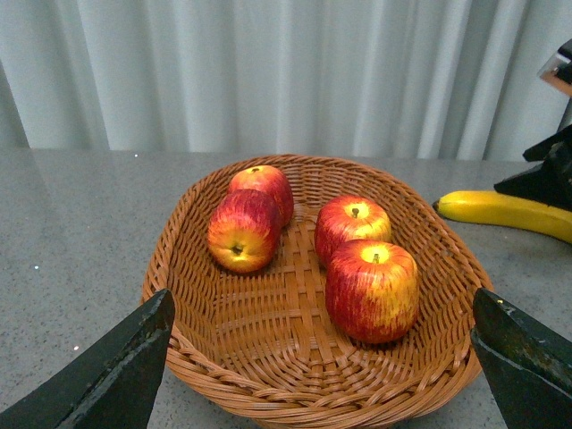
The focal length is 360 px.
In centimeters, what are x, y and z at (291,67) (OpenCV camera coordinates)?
(1.0, -24.9, 58.1)

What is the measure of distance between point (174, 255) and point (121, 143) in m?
0.464

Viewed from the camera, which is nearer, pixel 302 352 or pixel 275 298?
pixel 302 352

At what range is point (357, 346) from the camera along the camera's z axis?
25.9 cm

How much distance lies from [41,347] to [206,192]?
0.642ft

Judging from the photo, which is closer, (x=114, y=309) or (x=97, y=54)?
(x=114, y=309)

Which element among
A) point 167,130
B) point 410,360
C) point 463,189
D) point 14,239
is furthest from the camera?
point 167,130

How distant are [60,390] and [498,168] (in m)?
0.692

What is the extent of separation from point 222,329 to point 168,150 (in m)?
0.513

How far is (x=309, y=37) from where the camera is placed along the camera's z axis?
1.892ft

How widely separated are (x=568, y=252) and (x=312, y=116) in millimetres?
430

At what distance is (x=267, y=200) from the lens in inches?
12.86

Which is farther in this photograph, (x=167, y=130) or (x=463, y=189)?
(x=167, y=130)

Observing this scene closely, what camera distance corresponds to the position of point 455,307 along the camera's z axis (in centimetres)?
24.8

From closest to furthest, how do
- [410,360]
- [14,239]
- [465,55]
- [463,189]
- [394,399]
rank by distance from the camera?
[394,399]
[410,360]
[14,239]
[463,189]
[465,55]

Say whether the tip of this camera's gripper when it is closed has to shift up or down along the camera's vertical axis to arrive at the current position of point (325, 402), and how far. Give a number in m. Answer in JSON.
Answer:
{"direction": "down", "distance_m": 0.059}

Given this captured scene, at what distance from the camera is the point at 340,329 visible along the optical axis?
0.272 meters

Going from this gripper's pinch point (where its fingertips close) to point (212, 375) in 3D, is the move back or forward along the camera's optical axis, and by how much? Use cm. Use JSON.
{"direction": "forward", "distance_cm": 7.3}

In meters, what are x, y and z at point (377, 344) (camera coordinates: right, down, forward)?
(0.067, 0.090, 0.258)

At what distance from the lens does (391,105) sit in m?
0.630

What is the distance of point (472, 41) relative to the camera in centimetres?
57.9

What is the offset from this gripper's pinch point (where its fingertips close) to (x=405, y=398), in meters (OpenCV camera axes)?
(0.045, 0.058, 0.057)

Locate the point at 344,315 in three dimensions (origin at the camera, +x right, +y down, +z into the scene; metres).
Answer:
(0.040, 0.065, 0.243)

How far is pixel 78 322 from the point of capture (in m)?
0.292

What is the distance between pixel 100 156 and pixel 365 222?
52.6 cm

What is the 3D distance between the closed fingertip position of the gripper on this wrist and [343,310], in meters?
0.149

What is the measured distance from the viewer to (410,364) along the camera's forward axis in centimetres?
24.1
